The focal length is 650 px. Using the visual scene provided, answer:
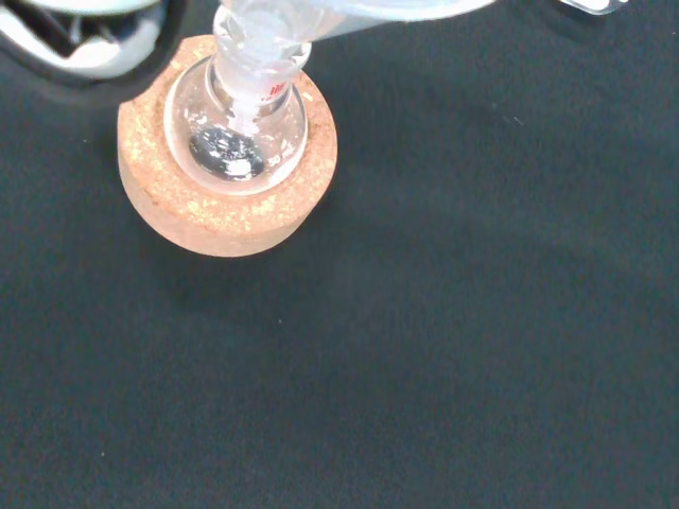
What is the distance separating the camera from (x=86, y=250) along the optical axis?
0.23 meters

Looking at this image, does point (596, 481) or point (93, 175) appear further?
point (596, 481)

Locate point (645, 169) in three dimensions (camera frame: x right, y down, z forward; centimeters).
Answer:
(15.4, -4.4, 33.4)

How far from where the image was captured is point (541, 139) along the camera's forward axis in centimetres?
31.7

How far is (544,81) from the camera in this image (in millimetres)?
328

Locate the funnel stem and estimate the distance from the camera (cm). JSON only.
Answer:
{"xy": [258, 48], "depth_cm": 16.4}

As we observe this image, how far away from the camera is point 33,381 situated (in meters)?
0.22

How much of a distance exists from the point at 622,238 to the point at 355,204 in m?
0.14

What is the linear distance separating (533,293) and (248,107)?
15.8 cm

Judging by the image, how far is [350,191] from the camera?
0.903ft

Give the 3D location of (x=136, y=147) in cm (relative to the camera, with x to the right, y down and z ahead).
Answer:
(-7.0, -3.7, 22.2)

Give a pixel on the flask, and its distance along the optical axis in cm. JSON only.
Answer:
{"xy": [236, 137], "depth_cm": 21.7}

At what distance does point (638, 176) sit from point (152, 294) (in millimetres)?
244

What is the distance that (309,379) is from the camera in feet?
0.81

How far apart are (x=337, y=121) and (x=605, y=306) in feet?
0.49

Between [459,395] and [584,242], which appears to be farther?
[584,242]

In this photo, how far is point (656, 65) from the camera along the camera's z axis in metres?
0.36

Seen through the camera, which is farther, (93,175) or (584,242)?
(584,242)

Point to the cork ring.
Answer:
(222,217)

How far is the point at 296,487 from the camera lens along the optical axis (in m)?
0.23
